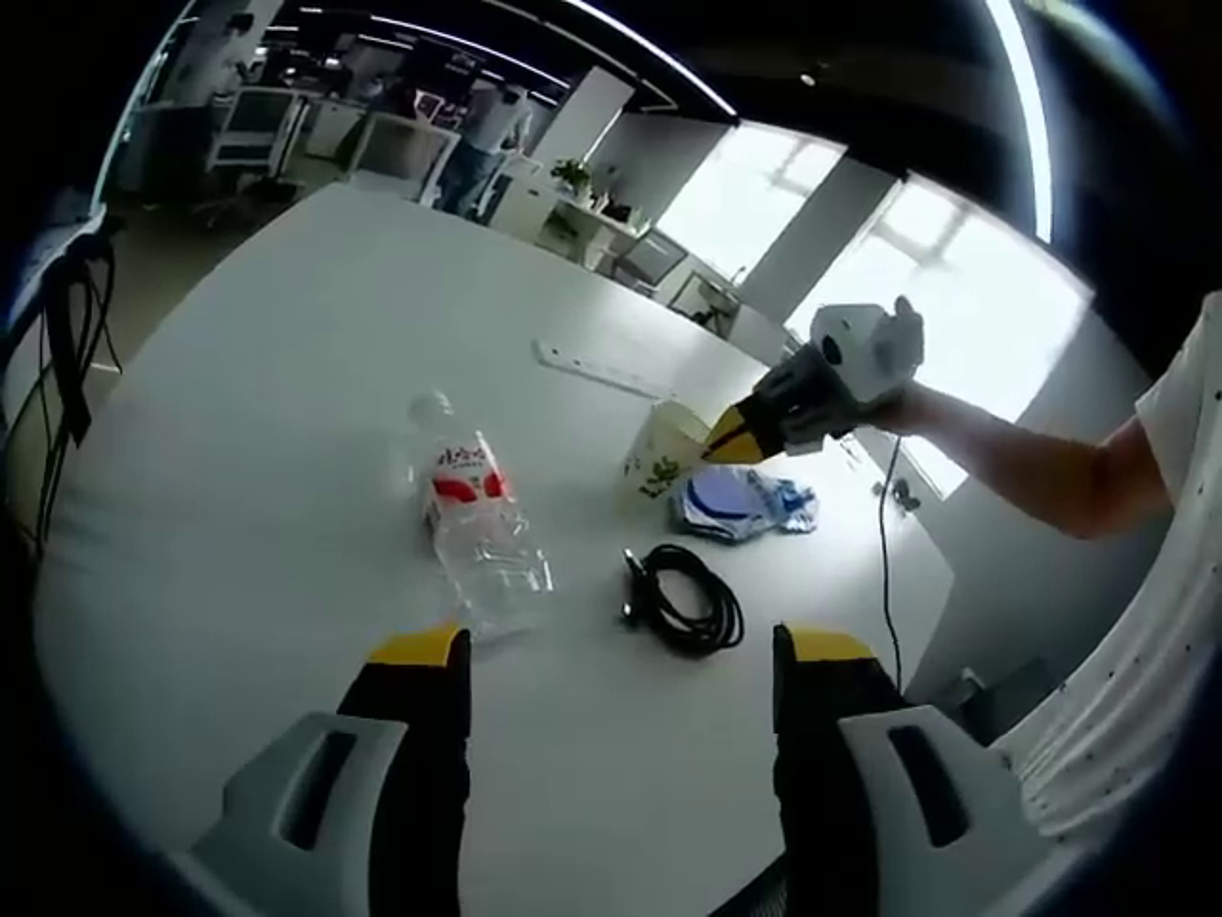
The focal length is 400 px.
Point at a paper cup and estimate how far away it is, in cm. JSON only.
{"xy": [669, 447], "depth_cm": 32.8}
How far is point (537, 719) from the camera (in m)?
0.188
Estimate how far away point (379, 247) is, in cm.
47.4
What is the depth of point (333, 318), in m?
0.315
